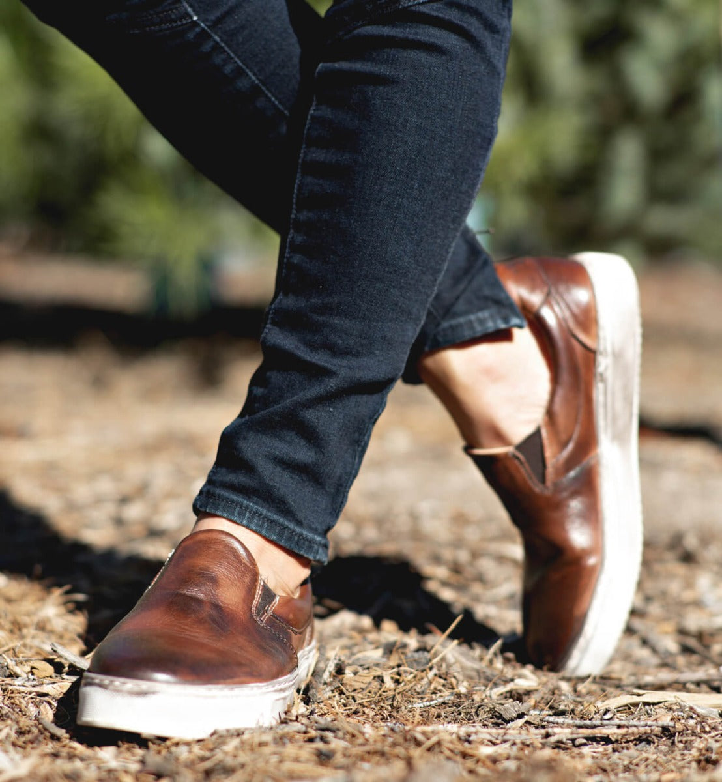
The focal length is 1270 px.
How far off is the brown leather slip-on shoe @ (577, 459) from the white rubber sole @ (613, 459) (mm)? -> 28 millimeters
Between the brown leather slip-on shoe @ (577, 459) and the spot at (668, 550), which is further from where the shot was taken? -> The spot at (668, 550)
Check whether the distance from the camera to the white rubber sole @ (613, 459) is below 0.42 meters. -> No
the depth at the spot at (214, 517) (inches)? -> 27.5 inches
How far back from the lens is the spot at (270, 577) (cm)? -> 70.6 centimeters
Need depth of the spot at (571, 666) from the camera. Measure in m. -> 0.813 meters
